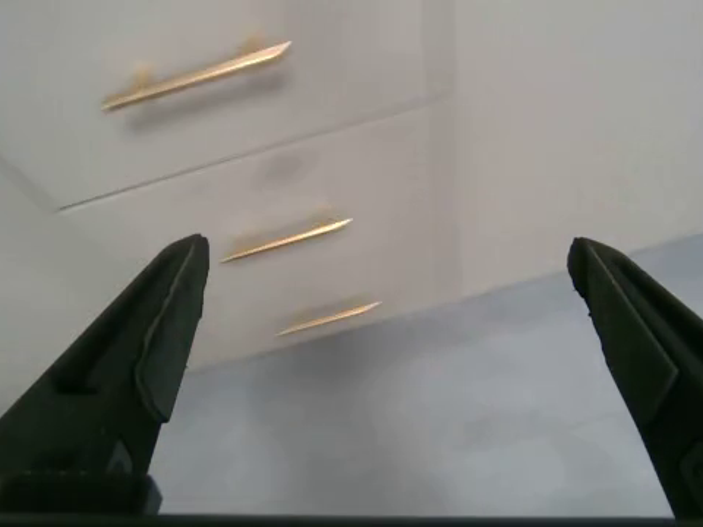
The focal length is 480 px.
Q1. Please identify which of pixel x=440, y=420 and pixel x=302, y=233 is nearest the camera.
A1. pixel x=302, y=233

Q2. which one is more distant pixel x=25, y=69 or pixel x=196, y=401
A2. pixel x=196, y=401

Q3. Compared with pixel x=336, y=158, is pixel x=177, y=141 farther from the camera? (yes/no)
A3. No.

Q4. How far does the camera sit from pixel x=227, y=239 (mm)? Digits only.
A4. 578

